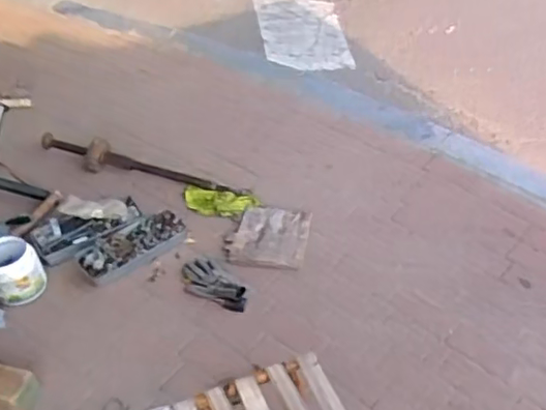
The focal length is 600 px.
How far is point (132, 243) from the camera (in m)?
1.760
